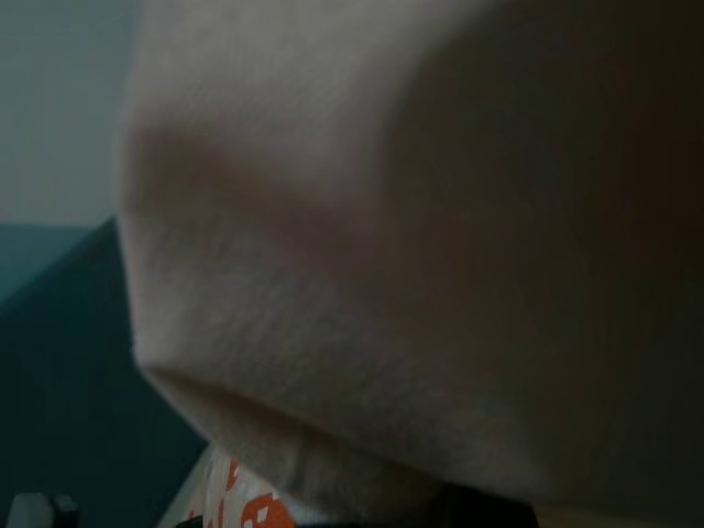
Determine the distance from pixel (514, 429) to pixel (340, 408). Report lengths in millimetres. -> About 33 millimetres
Distance between pixel (684, 501) and pixel (449, 33) please
Report lengths in millimetres. -> About 112 millimetres
Say the depth of pixel (340, 408). Report lengths in millimetres. -> About 84 millimetres
